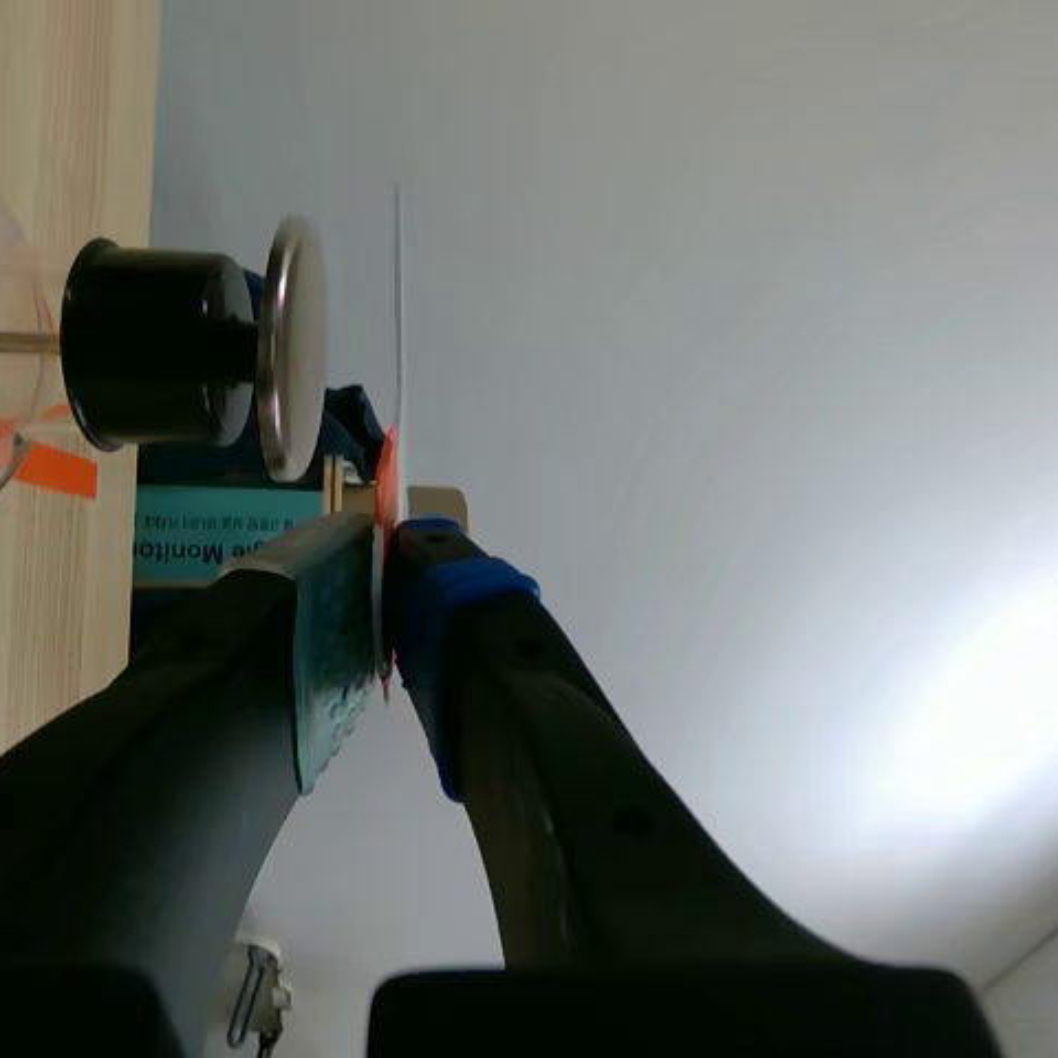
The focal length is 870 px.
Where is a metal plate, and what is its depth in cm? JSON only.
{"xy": [292, 340], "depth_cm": 15.1}
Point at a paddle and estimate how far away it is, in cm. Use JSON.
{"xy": [400, 307], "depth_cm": 99.9}
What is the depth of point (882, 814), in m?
1.725
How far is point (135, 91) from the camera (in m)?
0.500
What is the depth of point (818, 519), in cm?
120.7
